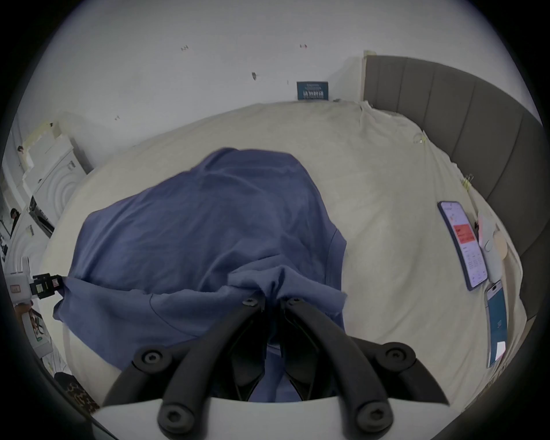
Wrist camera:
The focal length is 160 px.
- lens-to-spot at pixel [383, 168] distance: 10 in
- front-most of the spot at pixel [163, 107], the spot at pixel [250, 204]: the spot at pixel [250, 204]
- closer to camera (the spot at pixel [312, 235] vs the spot at pixel [285, 96]): the spot at pixel [312, 235]
